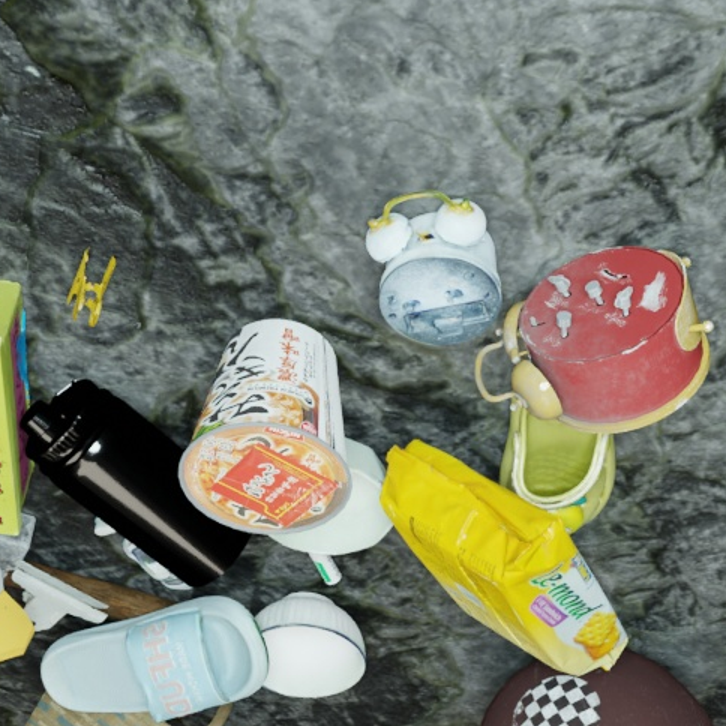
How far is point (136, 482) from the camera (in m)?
1.058
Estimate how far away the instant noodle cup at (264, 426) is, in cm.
101.3
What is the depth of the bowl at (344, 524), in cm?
111.8
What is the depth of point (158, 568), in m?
1.239
